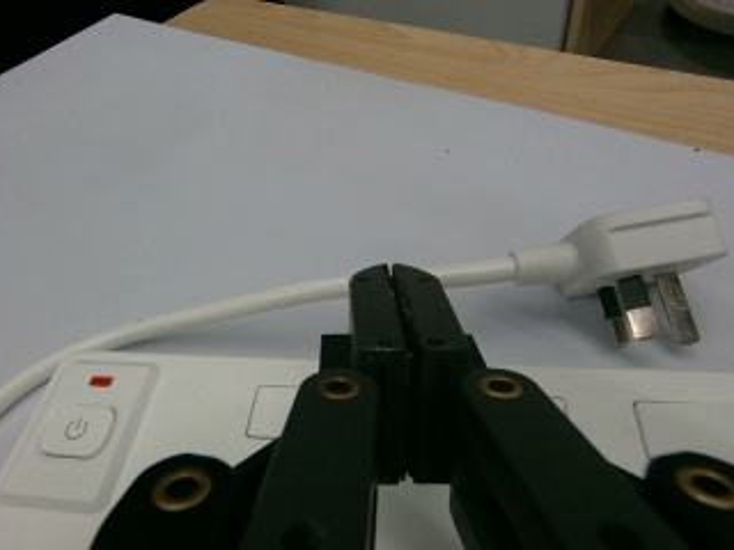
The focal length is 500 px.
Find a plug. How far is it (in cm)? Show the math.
Position in the image: (629, 250)
Edges: (613, 213), (633, 337)
Size in the image = √((633 − 613)² + (337 − 213)²) = 126 px
Actual size ≈ 3.4 cm
Distance = focal length × actual size ÷ size in the image = 500 × 3.4 ÷ 126 = 13.5 cm
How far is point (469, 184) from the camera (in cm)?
20.0
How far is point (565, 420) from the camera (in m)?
0.064
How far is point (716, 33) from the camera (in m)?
1.339
